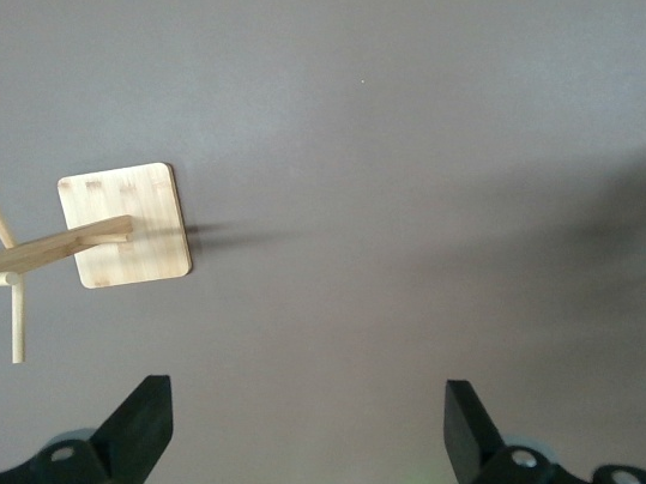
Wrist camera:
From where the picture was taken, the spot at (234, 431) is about 71.0 centimetres away.
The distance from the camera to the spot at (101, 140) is 63.5 centimetres.
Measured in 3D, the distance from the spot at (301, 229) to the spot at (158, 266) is 20.5 centimetres.
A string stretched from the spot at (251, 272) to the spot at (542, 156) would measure 42.5 centimetres.
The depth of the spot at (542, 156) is 60.1 centimetres.
